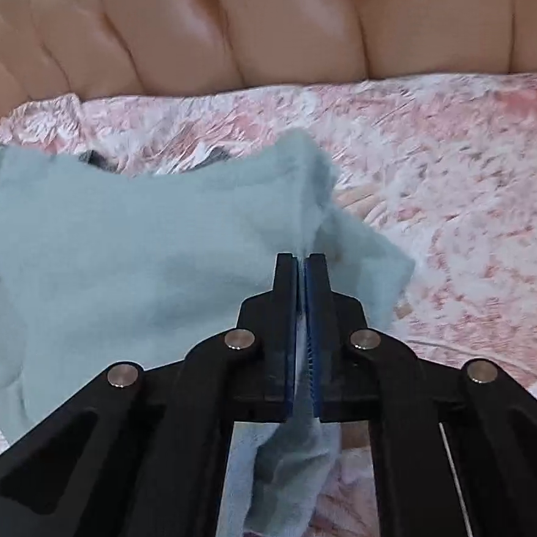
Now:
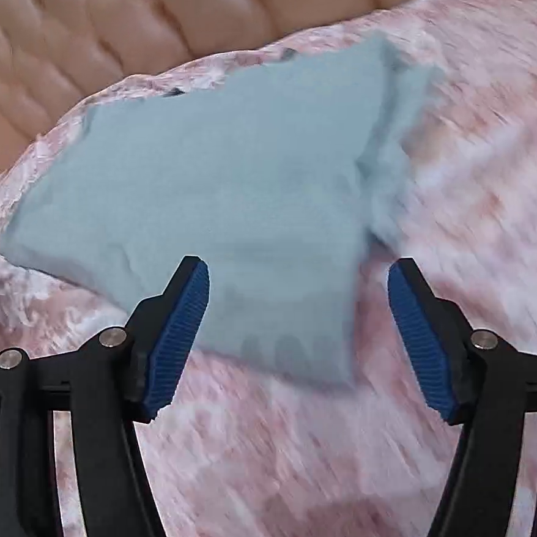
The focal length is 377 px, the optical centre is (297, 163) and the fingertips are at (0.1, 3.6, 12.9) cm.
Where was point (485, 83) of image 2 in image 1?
[482, 305]
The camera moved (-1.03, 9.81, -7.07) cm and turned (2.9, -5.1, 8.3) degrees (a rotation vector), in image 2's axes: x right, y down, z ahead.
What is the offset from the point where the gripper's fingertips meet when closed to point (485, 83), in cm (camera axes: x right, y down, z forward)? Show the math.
Match in image 1: (482, 305)
Lens distortion: too large to triangulate
Depth ≈ 19.2 cm
Right of the camera ≈ 10.7 cm
Down from the camera ≈ -4.5 cm
Offset = (right, down, depth) - fingertips = (10.7, -4.5, 19.2) - (0.1, 3.6, 12.9) = (10.6, -8.1, 6.3) cm
Between the fingers? no
